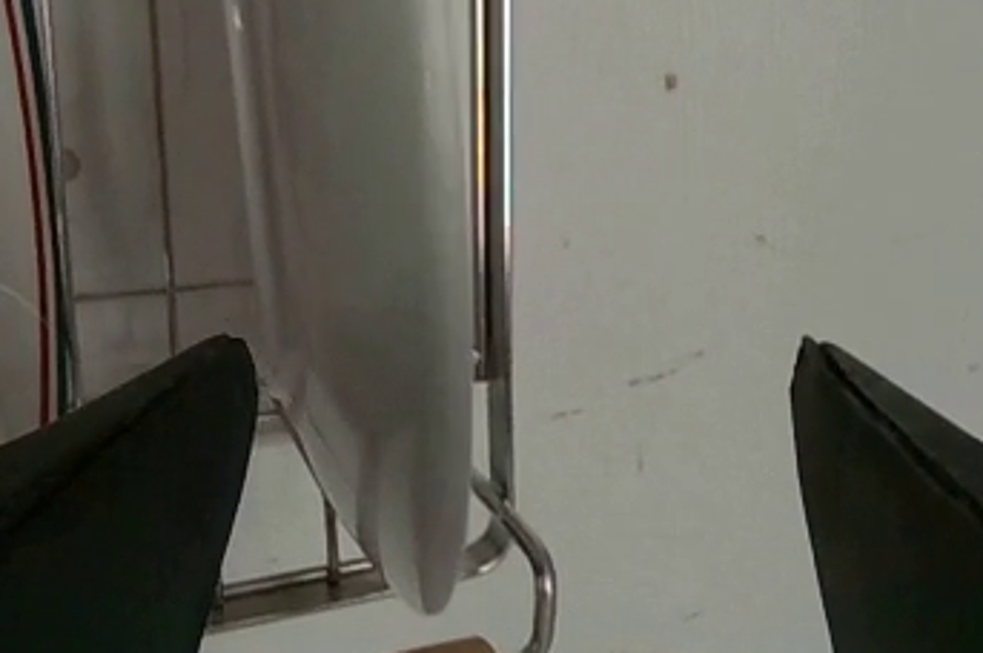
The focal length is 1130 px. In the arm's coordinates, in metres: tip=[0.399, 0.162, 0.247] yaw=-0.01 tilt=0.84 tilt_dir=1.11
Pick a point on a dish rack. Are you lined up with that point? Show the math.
Dish rack: at (253, 600)
Spot straight below the gripper: (239, 196)
Error right in the picture: about -0.021 m
Error up in the picture: about -0.069 m
Picture right, in the arm's axes = (cos(yaw), sin(yaw)) = (cos(-0.01), sin(-0.01)) = (1.000, -0.010)
Picture up, in the arm's axes = (-sin(yaw), cos(yaw)) = (0.010, 1.000)
Move = error right * picture right + error up * picture up = -0.021 * (1.000, -0.010) + (-0.069) * (0.010, 1.000) = (-0.022, -0.069) m
Target = tip + move = (0.399, 0.162) + (-0.022, -0.069) = (0.377, 0.093) m
Distance to move = sqrt((-0.022)^2 + (-0.069)^2) = 0.072 m
Lined up (within 0.02 m)? 0.072 >= 0.02, so no
